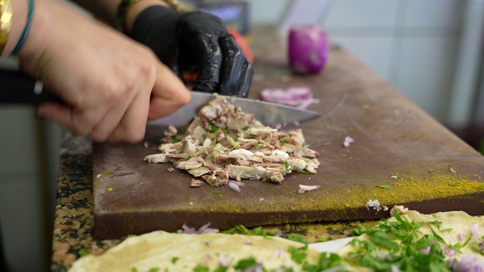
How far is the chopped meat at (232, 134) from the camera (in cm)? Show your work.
Edge pixels: (145, 157), (318, 165)
Actual size ≈ 19.1 cm
Size in pixels = √((318 - 145)² + (165 - 157)²) = 173 px
Focal length ≈ 950 px
Depth = focal length · actual size / size in pixels = 950 · 19.1 / 173 = 104.9 cm
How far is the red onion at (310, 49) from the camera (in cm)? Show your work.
Edge pixels: (307, 25), (307, 74)
Actual size ≈ 6.7 cm
Size in pixels = 74 - 25 = 49 px
Depth = focal length · actual size / size in pixels = 950 · 6.7 / 49 = 129.9 cm
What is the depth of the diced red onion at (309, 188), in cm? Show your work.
Edge pixels: (299, 185), (320, 186)
Actual size ≈ 2.2 cm
Size in pixels = √((320 - 299)² + (186 - 185)²) = 21 px
Depth = focal length · actual size / size in pixels = 950 · 2.2 / 21 = 99.5 cm
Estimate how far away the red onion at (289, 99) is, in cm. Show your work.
Edge pixels: (262, 89), (319, 102)
Actual size ≈ 7.3 cm
Size in pixels = √((319 - 262)² + (102 - 89)²) = 58 px
Depth = focal length · actual size / size in pixels = 950 · 7.3 / 58 = 119.6 cm
